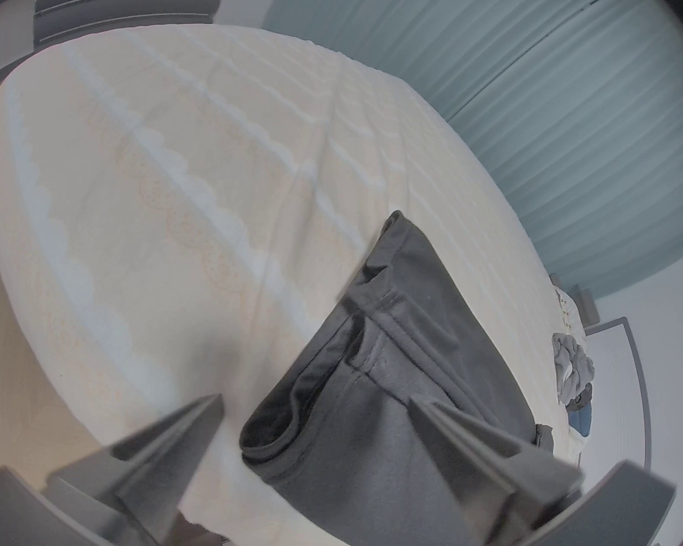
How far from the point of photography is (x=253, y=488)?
0.219 ft

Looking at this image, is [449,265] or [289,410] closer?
[289,410]

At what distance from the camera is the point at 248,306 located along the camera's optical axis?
101mm

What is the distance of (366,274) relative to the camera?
0.153 metres

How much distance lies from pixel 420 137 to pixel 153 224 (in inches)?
19.50

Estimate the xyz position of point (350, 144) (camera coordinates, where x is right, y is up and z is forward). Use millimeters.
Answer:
(13, 140, 228)

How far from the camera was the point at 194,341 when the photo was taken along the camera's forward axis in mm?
81

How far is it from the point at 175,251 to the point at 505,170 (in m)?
1.659

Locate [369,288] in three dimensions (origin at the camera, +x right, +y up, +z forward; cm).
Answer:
(1.9, -1.0, 14.6)

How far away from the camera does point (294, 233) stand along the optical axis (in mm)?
135

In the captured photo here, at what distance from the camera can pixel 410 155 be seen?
1.057ft

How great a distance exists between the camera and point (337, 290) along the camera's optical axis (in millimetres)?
136

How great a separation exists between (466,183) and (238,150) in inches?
20.30

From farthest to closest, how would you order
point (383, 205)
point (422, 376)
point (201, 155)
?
point (383, 205), point (422, 376), point (201, 155)

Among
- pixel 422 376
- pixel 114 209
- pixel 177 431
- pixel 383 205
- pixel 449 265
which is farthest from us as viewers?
pixel 449 265

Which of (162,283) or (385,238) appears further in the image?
(385,238)

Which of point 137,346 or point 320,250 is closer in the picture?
point 137,346

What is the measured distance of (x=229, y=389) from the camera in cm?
8.1

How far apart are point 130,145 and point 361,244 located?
0.559 ft

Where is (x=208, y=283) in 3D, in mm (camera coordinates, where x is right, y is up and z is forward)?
(-62, -4, 94)

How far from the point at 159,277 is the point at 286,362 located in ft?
0.237

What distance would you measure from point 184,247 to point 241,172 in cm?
6.6

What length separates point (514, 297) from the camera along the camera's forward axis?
37.5 centimetres
